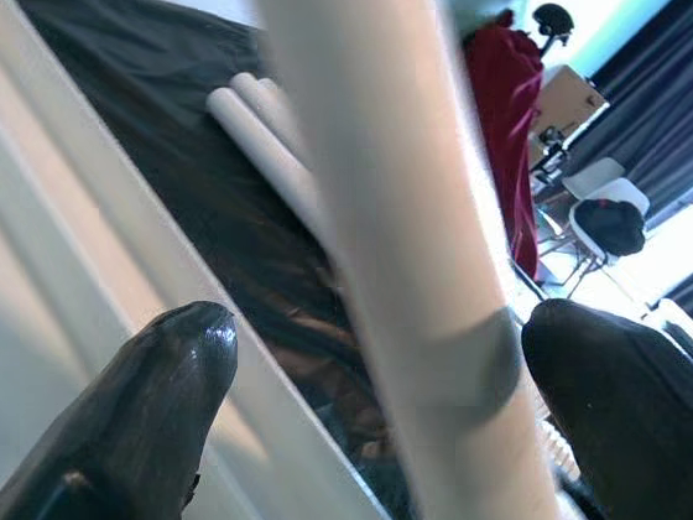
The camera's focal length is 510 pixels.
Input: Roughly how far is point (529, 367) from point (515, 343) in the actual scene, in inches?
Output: 0.2in.
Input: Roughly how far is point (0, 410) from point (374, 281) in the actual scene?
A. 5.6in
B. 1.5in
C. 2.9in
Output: A
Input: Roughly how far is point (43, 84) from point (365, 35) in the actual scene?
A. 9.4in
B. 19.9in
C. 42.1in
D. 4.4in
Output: A
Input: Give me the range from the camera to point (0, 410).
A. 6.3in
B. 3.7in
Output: A
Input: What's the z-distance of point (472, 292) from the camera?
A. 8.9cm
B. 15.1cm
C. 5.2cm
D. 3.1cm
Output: A
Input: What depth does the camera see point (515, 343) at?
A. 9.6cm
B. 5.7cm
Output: A
